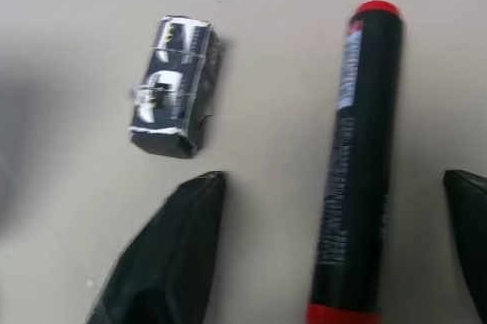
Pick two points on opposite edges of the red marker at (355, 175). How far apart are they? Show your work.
True size ≈ 1.7 cm
Endpoints: (328, 173), (389, 179)
Apparent size = √((389 - 328)² + (179 - 173)²) = 61 px
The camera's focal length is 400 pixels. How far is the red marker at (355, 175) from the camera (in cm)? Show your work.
Depth = focal length × true size / apparent size = 400 × 1.7 / 61 = 11.1 cm
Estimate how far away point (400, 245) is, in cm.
11.6
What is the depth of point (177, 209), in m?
0.094
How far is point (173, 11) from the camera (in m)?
0.139
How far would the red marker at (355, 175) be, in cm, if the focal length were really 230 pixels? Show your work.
Depth = focal length × true size / apparent size = 230 × 1.7 / 61 = 6.4 cm
